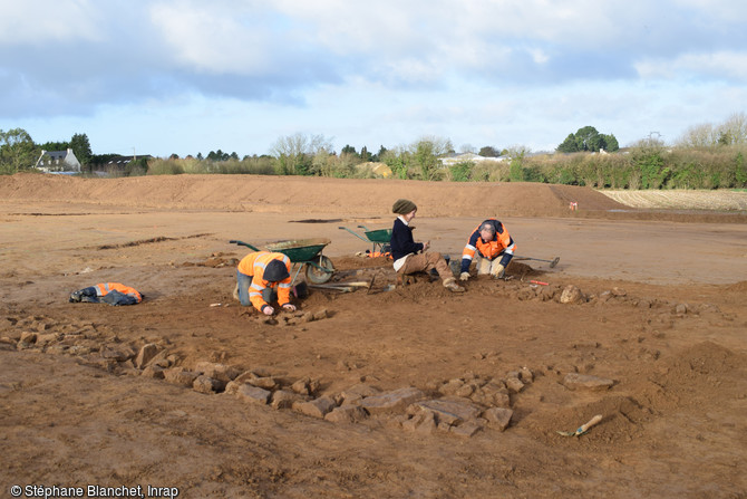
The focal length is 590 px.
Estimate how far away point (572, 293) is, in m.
7.043
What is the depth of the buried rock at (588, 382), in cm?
437.9
